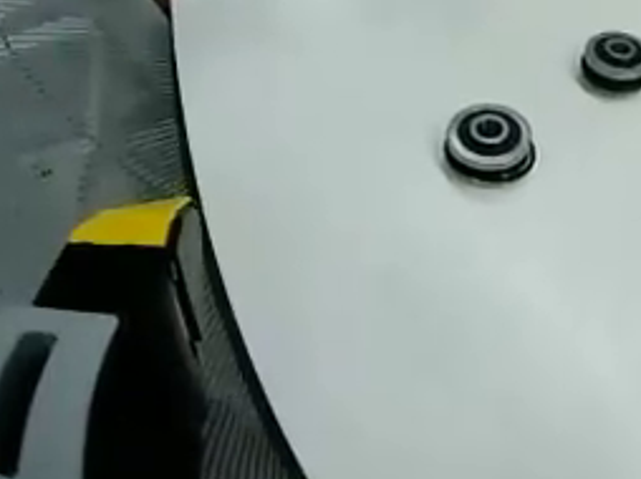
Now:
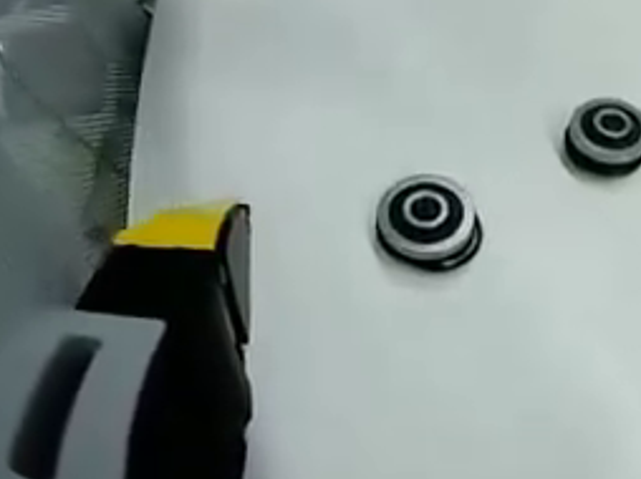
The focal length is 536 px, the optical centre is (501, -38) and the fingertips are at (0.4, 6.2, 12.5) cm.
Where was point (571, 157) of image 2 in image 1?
[587, 77]
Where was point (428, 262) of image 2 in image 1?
[492, 173]
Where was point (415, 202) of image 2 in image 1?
[479, 124]
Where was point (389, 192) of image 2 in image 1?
[455, 118]
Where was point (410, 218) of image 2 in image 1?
[477, 136]
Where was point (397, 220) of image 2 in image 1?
[466, 139]
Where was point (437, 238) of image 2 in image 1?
[502, 151]
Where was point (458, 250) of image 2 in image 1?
[517, 163]
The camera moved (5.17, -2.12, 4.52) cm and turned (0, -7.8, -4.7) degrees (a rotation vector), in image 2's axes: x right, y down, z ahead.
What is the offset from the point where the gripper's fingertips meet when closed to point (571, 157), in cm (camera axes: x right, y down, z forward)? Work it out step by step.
Same point in image 1: (587, 77)
Lens distortion: small
Corrected for the turn = (587, 77) rotated by (0, 7.8, 4.7) degrees = (654, 90)
Parallax in x = 654 - 571 = 83 px
Pixels from centre = 654 - 501 = 153 px
Depth = (focal length × move right - pixels from centre × move ahead) / parallax = (536 × 5.17 - 153 × 4.52) / 83 = (2771.12 - 691.56) / 83 = 2079.56 / 83 = 25.1 cm
Right of the camera ≈ 3.5 cm
Down from the camera ≈ 9.7 cm
From the fingertips = (right, down, depth) - fingertips = (3.5, 9.7, 25.1) - (0.4, 6.2, 12.5) = (3.1, 3.5, 12.6) cm
Between the fingers? no
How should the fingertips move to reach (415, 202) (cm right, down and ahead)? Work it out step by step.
Same point in image 1: (479, 124)
Lens distortion: large, but it mostly cancels out here
Corrected for the turn = (479, 124) rotated by (0, 7.8, 4.7) degrees = (539, 125)
Parallax in x = 539 - 415 = 124 px
Pixels from centre = 539 - 501 = 38 px
Depth = (focal length × move right - pixels from centre × move ahead) / parallax = (536 × 5.17 - 38 × 4.52) / 124 = (2771.12 - 171.76) / 124 = 2599.36 / 124 = 21.0 cm
Right of the camera ≈ -3.7 cm
Down from the camera ≈ 10.3 cm
From the fingertips = (right, down, depth) - fingertips = (-3.7, 10.3, 21.0) - (0.4, 6.2, 12.5) = (-4.1, 4.1, 8.5) cm
Between the fingers? no
